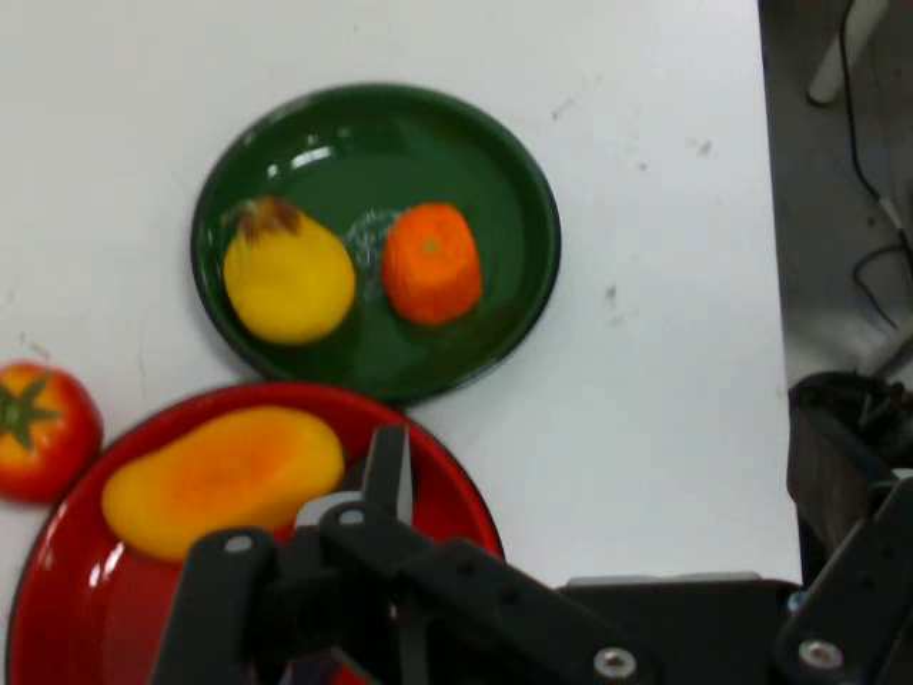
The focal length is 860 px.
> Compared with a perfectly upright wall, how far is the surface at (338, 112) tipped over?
41°
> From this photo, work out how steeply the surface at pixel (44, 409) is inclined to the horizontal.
22°
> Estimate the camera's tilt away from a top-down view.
25°
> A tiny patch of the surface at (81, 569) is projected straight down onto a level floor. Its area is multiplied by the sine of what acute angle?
41°
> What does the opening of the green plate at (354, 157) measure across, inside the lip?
21.4cm
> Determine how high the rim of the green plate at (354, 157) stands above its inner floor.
3.1cm
